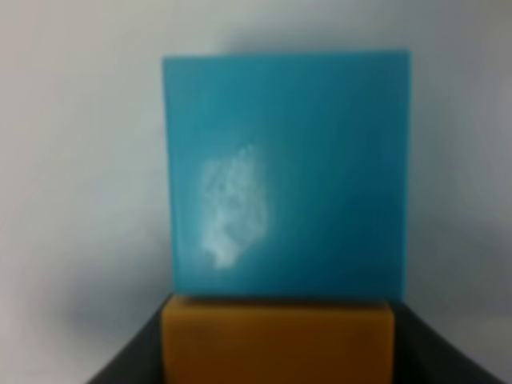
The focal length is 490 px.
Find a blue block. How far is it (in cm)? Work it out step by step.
Position in the image: (286, 144)
Edges: (286, 54), (286, 296)
Apparent size = 296 - 54 = 242 px
Physical size ≈ 4.7 cm
Distance = focal length · physical size / apparent size = 490 · 4.7 / 242 = 9.5 cm
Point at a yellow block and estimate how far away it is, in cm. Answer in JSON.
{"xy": [222, 343], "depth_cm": 9.8}
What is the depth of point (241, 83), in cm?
9.3
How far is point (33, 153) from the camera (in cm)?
13.0
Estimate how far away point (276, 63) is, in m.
0.092
